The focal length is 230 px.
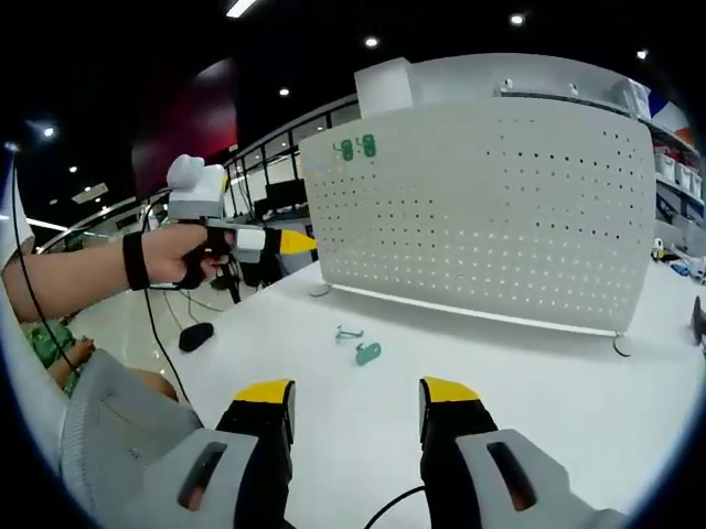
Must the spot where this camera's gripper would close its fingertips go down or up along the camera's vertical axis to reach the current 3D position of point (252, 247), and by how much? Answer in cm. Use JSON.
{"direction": "up", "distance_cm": 8.3}

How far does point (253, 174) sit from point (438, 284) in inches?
228.89

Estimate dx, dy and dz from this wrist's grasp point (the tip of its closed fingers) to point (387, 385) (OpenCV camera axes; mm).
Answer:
(30, 95, 156)

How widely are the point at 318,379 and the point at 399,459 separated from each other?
16.8 cm

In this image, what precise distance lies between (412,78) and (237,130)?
2.598 metres

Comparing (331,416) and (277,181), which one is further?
(277,181)

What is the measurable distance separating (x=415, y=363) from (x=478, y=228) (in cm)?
22.9

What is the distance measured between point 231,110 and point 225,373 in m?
0.663

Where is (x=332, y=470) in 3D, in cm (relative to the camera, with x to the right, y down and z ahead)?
(-2.5, 20.4, 17.6)

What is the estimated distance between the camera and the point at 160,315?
2.268 m

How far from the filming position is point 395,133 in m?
0.343

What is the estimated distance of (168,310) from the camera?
7.914 ft

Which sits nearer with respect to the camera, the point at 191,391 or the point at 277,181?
the point at 191,391

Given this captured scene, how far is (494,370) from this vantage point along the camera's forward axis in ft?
0.857

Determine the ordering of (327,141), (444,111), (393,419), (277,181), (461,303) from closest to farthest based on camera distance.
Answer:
(393,419) < (444,111) < (461,303) < (327,141) < (277,181)

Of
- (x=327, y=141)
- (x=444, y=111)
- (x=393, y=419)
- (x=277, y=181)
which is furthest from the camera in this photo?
(x=277, y=181)

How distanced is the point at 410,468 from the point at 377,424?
0.071 m

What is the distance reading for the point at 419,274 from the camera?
430 mm

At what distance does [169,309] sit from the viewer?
7.919 feet

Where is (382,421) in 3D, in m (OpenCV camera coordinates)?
(0.029, 0.174, 0.231)

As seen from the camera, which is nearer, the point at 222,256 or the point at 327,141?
the point at 222,256

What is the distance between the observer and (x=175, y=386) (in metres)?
0.288

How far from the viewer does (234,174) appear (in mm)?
5145

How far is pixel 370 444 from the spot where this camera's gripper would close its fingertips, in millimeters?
152

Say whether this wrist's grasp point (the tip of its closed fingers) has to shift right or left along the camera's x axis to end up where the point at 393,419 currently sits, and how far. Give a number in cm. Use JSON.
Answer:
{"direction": "right", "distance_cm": 3.1}

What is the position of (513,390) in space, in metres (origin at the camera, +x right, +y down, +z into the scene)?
(0.200, 0.151, 0.220)

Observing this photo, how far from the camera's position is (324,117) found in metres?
3.534
